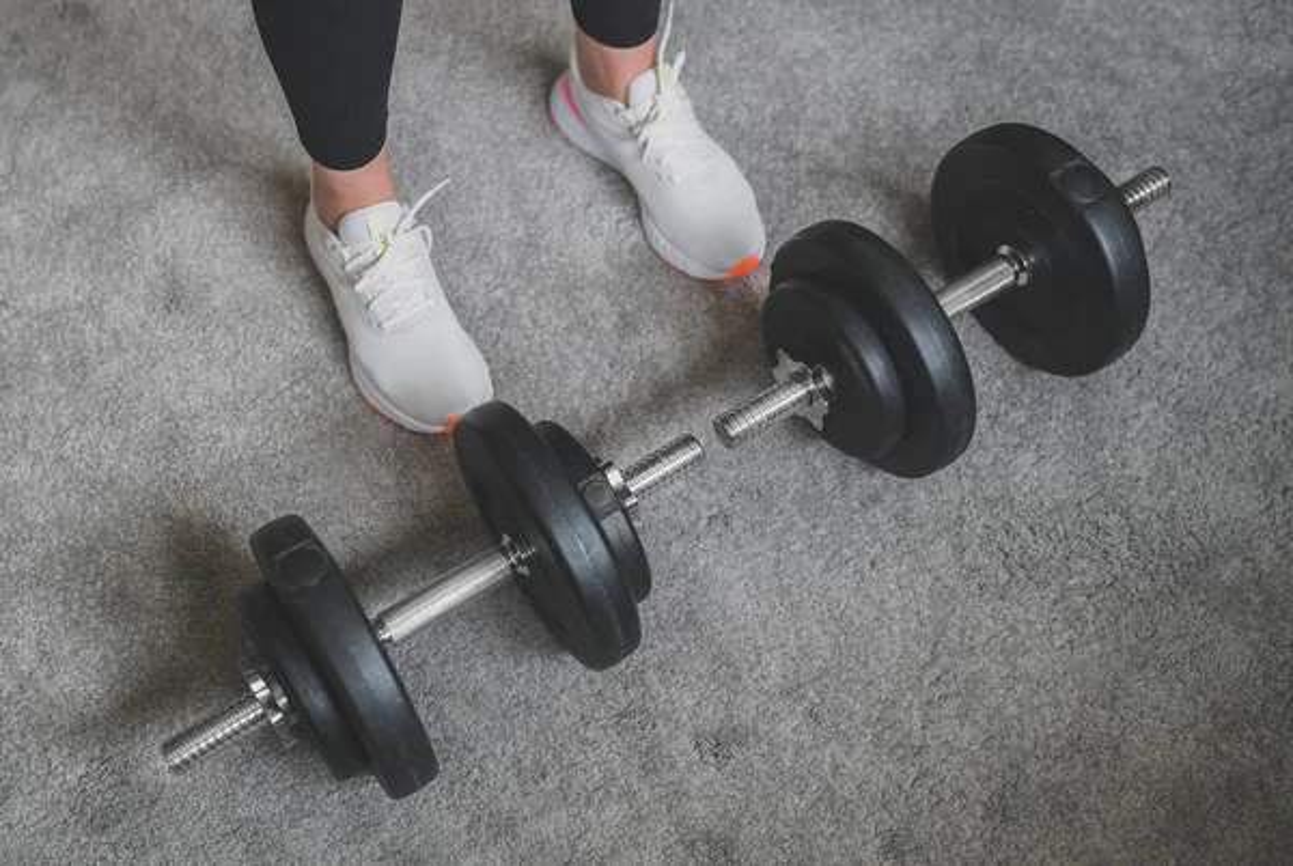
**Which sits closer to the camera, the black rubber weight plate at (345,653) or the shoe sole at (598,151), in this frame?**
the black rubber weight plate

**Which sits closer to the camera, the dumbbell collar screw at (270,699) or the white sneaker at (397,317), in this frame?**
the dumbbell collar screw

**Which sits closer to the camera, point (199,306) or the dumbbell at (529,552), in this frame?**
the dumbbell at (529,552)

